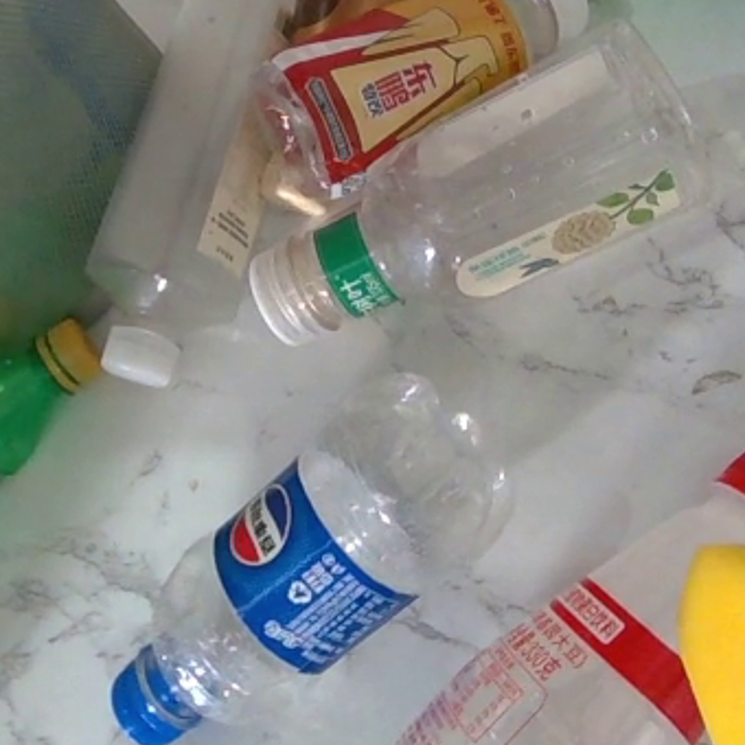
the red-capped bottle seen at x=610, y=643 L/R of the jaws: right
the red-capped bottle seen at x=610, y=643 ahead of fingertips along the approach axis: 89 mm
up-down alignment to the red-capped bottle seen at x=610, y=643, tool frame: 110 mm down
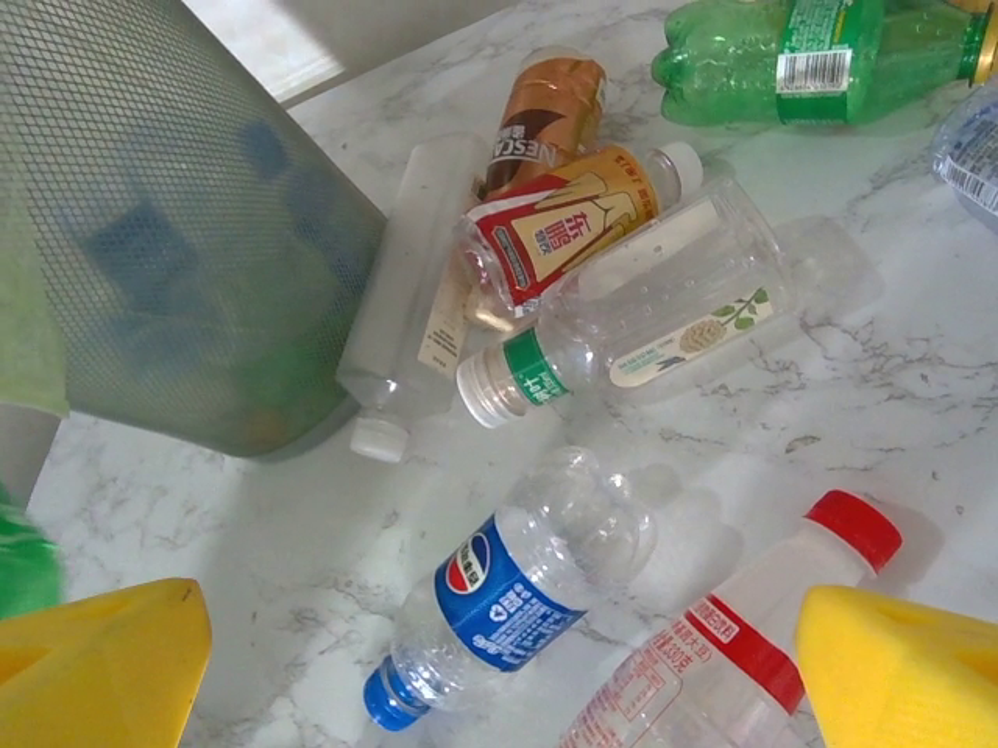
the red-capped bottle seen at x=749, y=624 L/R of the jaws: right
the Pepsi bottle seen at x=515, y=600 ahead of fingertips along the approach axis: 115 mm
up-down alignment to the red-capped bottle seen at x=749, y=624, tool frame: 93 mm down
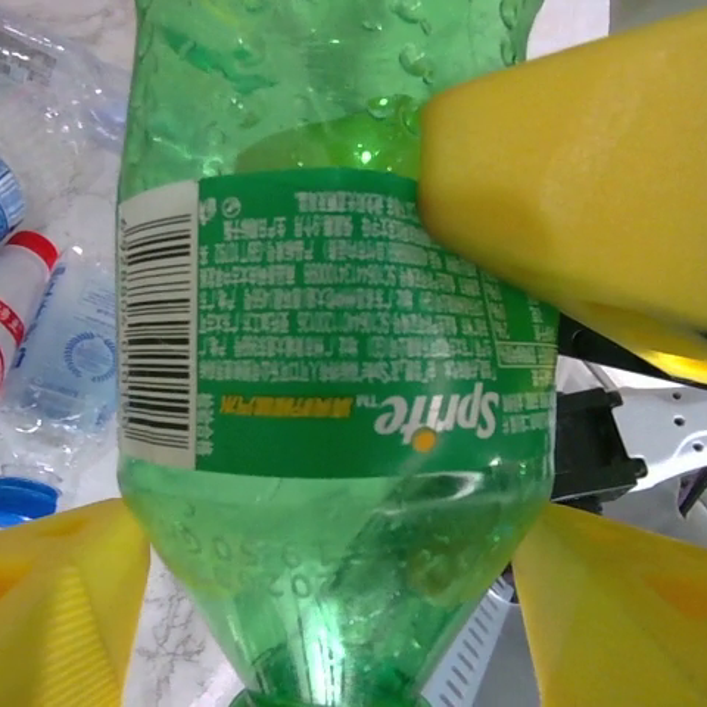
up-down alignment to the green bottle seen at x=327, y=368, tool frame: 41 mm up
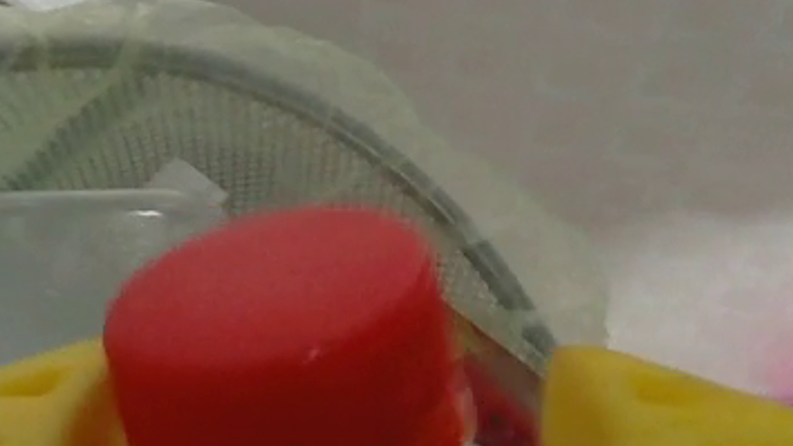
up-down alignment to the red-capped bottle seen at x=269, y=366, tool frame: 14 mm up
